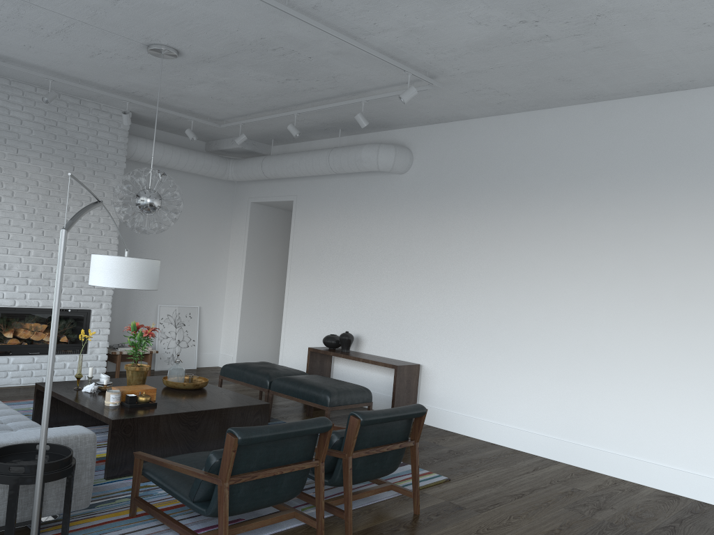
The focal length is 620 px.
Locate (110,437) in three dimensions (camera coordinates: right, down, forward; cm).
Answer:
(-160, 111, 401)

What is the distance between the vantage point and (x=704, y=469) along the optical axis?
4.72m

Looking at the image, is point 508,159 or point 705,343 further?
point 508,159

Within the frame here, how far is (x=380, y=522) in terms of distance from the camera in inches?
147

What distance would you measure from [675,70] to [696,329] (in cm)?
199

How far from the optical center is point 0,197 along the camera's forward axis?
6.40m

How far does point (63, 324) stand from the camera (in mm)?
6939

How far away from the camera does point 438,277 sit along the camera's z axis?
258 inches

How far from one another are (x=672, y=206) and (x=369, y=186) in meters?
3.38

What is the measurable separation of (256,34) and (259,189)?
14.0 feet

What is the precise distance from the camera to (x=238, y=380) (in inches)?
249

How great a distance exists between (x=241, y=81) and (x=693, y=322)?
175 inches

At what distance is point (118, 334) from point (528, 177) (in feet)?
17.9

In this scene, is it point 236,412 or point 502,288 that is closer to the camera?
point 236,412

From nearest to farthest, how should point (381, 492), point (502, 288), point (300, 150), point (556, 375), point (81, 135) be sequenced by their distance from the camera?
point (381, 492)
point (556, 375)
point (502, 288)
point (81, 135)
point (300, 150)

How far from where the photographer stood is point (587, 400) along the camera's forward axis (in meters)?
5.37

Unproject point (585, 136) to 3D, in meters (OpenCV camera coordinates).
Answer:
(2.06, -1.18, 5.57)

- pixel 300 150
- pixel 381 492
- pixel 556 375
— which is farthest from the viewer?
pixel 300 150

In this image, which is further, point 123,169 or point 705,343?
point 123,169

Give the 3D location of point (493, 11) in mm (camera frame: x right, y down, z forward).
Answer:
(865, -1625, 3921)

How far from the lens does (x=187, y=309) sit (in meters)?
8.69

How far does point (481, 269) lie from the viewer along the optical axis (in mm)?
6204

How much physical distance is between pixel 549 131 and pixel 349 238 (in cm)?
270
